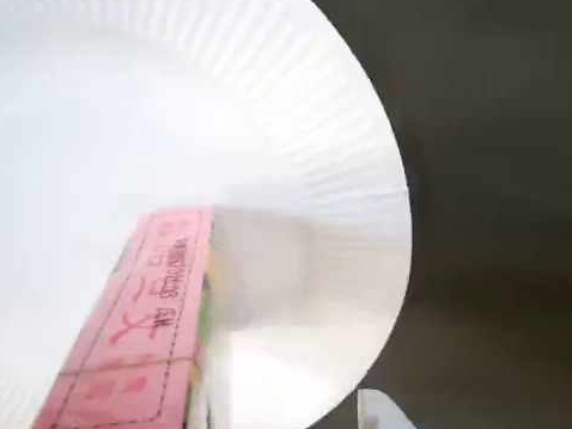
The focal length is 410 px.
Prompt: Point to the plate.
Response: (52, 104)

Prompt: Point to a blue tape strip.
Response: I'd need a view that shows the blue tape strip, and this one doesn't.

